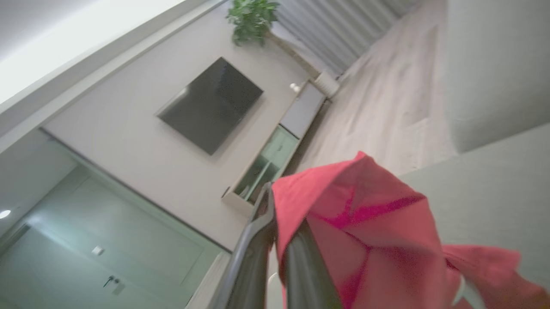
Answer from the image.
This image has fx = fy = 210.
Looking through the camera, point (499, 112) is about 1.2 ft away.
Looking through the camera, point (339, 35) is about 10.6 ft away.
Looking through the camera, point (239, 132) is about 8.7 ft away.
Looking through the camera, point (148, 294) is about 8.4 ft away.
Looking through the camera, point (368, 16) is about 9.4 ft away.
